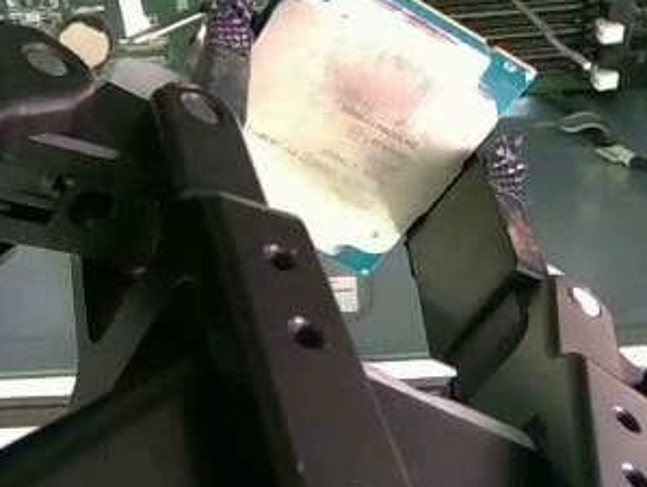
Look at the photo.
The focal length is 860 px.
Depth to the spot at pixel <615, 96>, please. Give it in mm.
349 millimeters
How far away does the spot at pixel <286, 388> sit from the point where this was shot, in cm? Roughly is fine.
7 centimeters
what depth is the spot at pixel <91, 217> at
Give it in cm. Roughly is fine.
11 centimeters
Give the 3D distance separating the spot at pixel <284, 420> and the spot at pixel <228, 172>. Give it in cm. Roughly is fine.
4 centimeters
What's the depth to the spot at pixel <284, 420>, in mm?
70 millimeters
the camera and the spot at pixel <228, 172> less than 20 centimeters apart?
Yes
